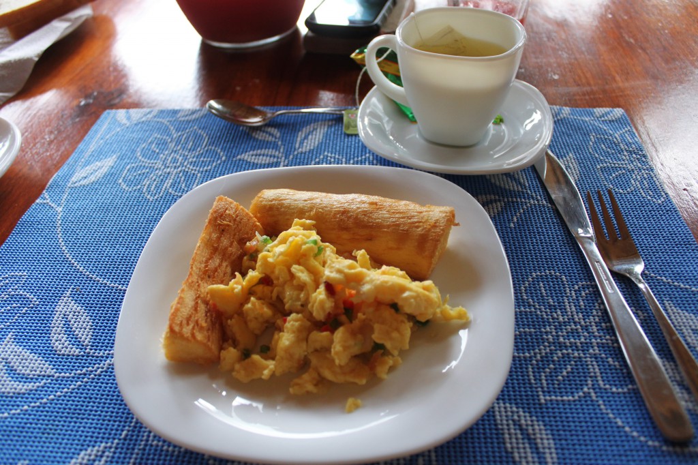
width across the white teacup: 101 millimeters.
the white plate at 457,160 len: 143 millimeters.
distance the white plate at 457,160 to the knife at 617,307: 152 millimeters.
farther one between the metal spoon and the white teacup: The metal spoon.
